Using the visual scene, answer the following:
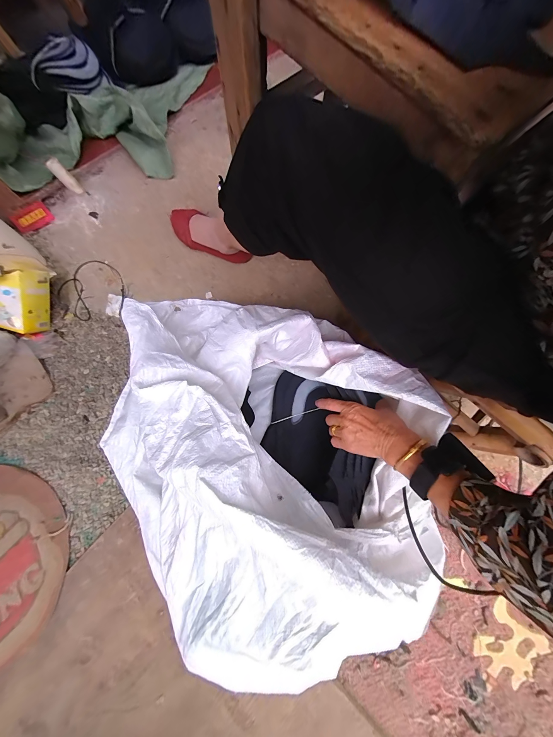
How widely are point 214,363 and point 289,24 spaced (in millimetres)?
417

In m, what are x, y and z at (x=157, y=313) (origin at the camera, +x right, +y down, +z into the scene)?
(-0.210, -0.097, 0.453)

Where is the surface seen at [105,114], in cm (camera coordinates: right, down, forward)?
(-43.5, -64.7, 65.0)

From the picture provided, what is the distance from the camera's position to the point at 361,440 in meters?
0.382

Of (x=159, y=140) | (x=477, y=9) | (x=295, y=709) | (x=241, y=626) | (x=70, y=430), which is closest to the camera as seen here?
(x=477, y=9)

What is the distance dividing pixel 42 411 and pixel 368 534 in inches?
28.41

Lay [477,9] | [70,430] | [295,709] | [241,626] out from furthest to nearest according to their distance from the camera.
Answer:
[70,430]
[295,709]
[241,626]
[477,9]

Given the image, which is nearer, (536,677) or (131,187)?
(536,677)

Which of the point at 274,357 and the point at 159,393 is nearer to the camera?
the point at 159,393

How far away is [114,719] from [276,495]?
0.477 m

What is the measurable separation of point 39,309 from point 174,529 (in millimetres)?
601

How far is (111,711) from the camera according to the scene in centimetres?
44.1

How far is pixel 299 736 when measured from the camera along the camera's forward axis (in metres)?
0.423

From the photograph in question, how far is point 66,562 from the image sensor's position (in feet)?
1.645

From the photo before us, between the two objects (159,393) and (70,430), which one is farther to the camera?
(70,430)

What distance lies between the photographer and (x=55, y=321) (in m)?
0.661

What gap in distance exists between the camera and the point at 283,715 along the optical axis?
0.434 metres

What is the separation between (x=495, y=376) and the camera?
10.66 inches

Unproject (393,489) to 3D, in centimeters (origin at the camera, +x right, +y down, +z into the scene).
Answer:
(17.3, 17.8, 37.5)

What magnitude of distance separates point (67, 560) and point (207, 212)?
0.852 meters

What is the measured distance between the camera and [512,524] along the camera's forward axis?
0.729 ft

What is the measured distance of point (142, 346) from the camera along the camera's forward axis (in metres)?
0.396

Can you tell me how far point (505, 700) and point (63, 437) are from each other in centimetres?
99.0
